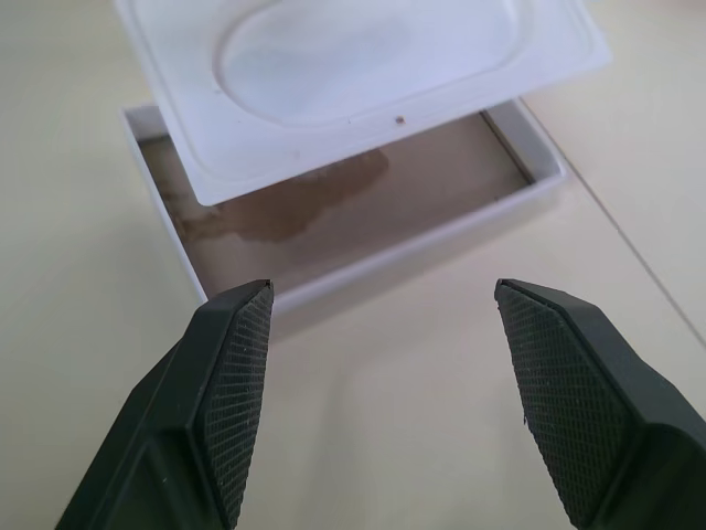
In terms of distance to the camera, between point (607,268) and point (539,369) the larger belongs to point (607,268).
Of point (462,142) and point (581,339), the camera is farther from point (462,142).
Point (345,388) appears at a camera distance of 13.9 cm.
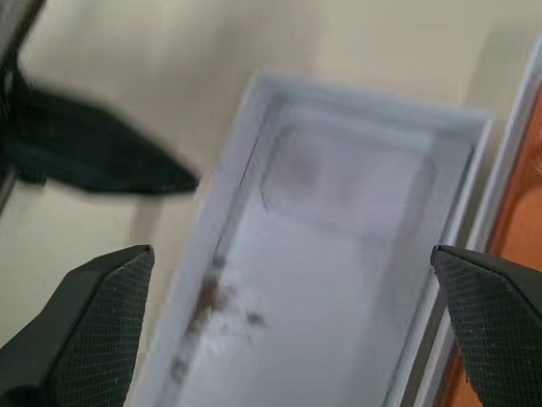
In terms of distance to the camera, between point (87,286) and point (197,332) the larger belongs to point (197,332).
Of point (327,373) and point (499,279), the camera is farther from point (327,373).
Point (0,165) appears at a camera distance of 13.5 cm.
